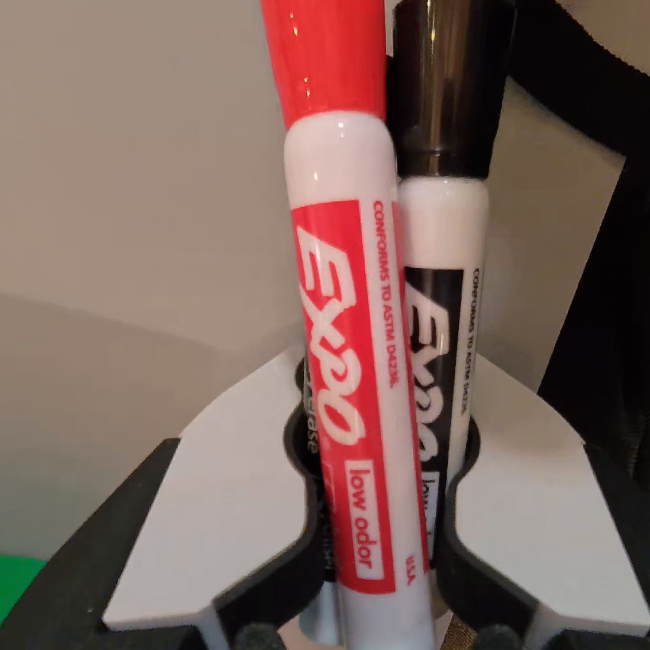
The spot at <530, 242> has a depth from the camera of 14.8 cm.
The spot at <635, 616> has a depth from the camera of 5.3 cm.
The spot at <490, 367> has a depth from the camera of 11.5 cm.
